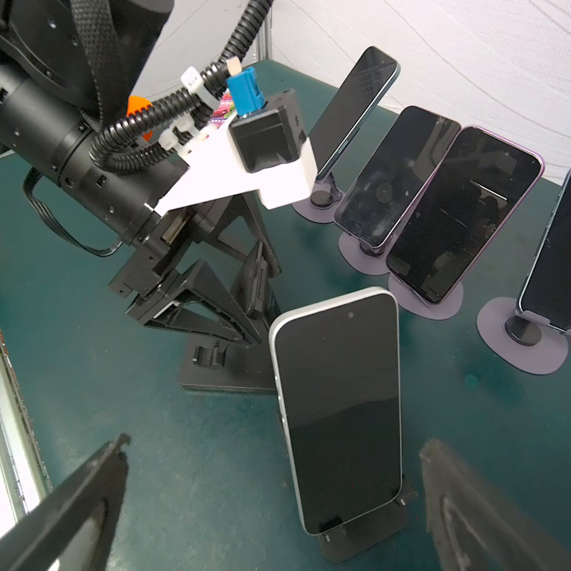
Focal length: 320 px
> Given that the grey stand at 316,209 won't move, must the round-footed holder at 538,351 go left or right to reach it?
left
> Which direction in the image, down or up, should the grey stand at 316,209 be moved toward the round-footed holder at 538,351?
down
